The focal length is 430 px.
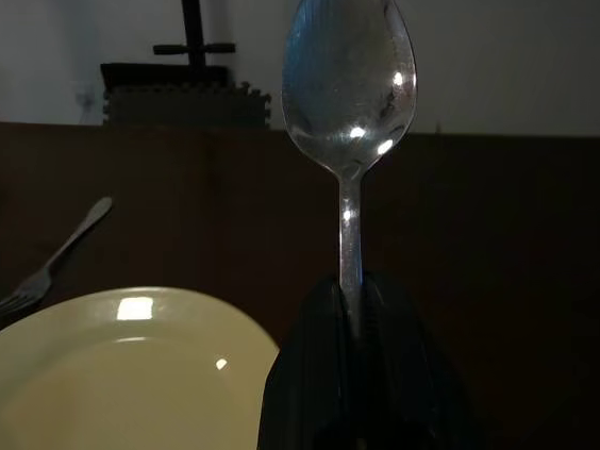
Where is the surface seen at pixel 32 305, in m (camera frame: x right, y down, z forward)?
(-0.190, 0.057, 0.305)

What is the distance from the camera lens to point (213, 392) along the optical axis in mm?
248

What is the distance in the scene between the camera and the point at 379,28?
120mm

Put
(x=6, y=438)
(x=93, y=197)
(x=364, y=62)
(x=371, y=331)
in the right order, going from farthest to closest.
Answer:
1. (x=93, y=197)
2. (x=6, y=438)
3. (x=364, y=62)
4. (x=371, y=331)

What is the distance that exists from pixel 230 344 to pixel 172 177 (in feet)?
0.825

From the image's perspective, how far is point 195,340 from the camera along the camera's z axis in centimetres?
27.3

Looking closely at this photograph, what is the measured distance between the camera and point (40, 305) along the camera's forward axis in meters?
0.306

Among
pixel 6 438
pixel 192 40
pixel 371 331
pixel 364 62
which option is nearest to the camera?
pixel 371 331

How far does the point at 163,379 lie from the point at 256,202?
20.9cm

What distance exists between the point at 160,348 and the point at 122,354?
0.074 ft

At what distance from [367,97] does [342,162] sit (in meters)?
0.019

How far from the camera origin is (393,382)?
6.8 centimetres

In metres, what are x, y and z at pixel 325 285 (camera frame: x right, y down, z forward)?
(0.005, 0.013, 0.093)

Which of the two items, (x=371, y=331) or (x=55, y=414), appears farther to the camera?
(x=55, y=414)

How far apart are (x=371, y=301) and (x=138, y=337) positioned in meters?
0.231

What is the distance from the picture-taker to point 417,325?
0.079m

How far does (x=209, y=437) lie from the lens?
0.227m

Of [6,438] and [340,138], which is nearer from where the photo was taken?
[340,138]

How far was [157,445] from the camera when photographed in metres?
0.224

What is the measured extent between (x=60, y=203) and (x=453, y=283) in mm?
365

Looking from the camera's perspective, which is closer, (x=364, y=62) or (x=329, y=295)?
(x=329, y=295)

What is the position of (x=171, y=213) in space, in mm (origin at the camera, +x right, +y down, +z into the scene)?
(-121, -11, 407)

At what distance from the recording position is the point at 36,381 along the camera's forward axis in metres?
0.248
